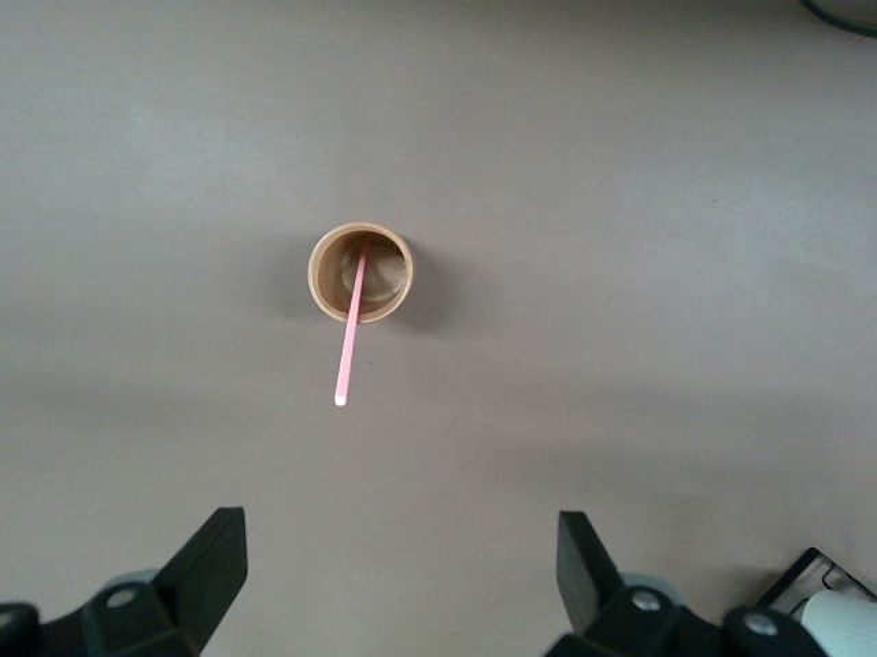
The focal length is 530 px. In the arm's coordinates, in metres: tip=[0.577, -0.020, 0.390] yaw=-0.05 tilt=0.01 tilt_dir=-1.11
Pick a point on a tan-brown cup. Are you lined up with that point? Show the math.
Tan-brown cup: at (381, 290)
Spot straight below the gripper: (426, 341)
Offset right in the picture ≈ -0.044 m
Offset up in the picture ≈ 0.054 m
Picture right, in the arm's axes = (cos(yaw), sin(yaw)) = (cos(-0.05), sin(-0.05)) = (0.999, -0.050)
Picture up, in the arm's axes = (-sin(yaw), cos(yaw)) = (0.050, 0.999)
Move = offset right × picture right + offset up × picture up = -0.044 × (0.999, -0.050) + 0.054 × (0.050, 0.999) = (-0.041, 0.056) m
Target = tip + move = (0.577, -0.020) + (-0.041, 0.056) = (0.536, 0.036) m
Distance to move = √((-0.041)² + 0.056²) = 0.069 m
Lined up (within 0.02 m)? 0.069 ≥ 0.02, so no
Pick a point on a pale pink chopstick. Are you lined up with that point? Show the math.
Pale pink chopstick: at (346, 366)
Spot straight below the gripper: (426, 341)
Offset right in the picture ≈ -0.053 m
Offset up in the picture ≈ 0.010 m (measured parallel to the ground, though from here the point appears below the landing spot)
Picture right, in the arm's axes = (cos(yaw), sin(yaw)) = (cos(-0.05), sin(-0.05)) = (0.999, -0.050)
Picture up, in the arm's axes = (-sin(yaw), cos(yaw)) = (0.050, 0.999)
Move = offset right × picture right + offset up × picture up = -0.053 × (0.999, -0.050) + 0.010 × (0.050, 0.999) = (-0.052, 0.013) m
Target = tip + move = (0.577, -0.020) + (-0.052, 0.013) = (0.525, -0.007) m
Distance to move = √((-0.052)² + 0.013²) = 0.054 m
Lined up (within 0.02 m)? 0.054 ≥ 0.02, so no
